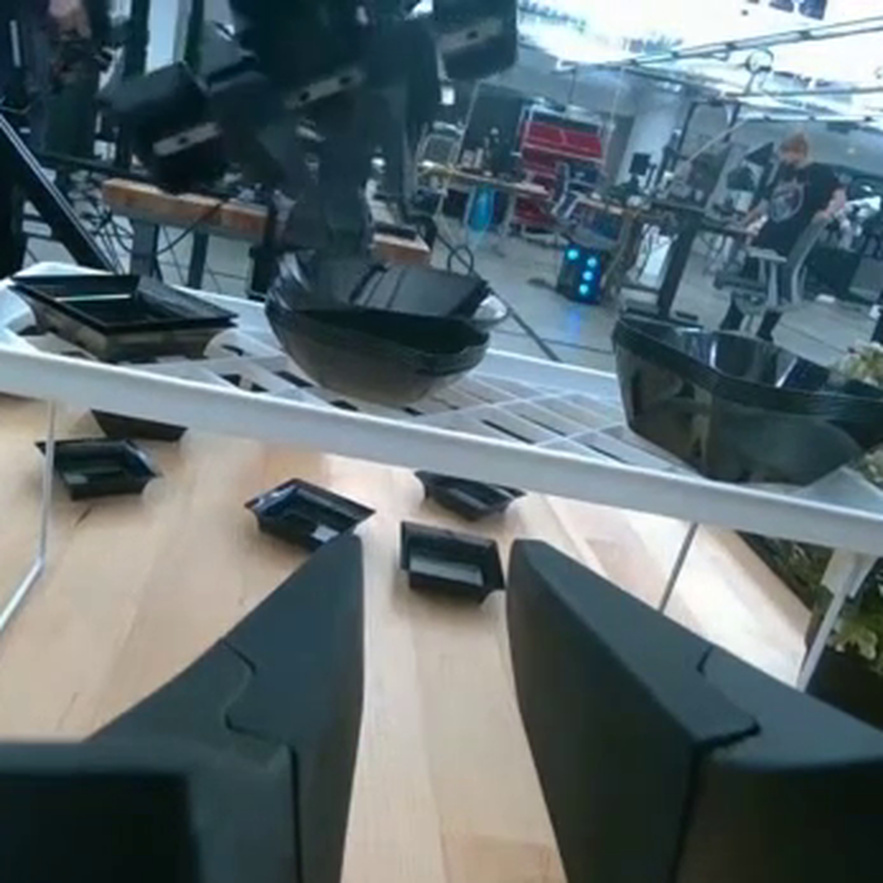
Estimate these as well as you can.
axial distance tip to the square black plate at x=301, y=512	37 cm.
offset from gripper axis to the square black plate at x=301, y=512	5 cm left; 15 cm down.
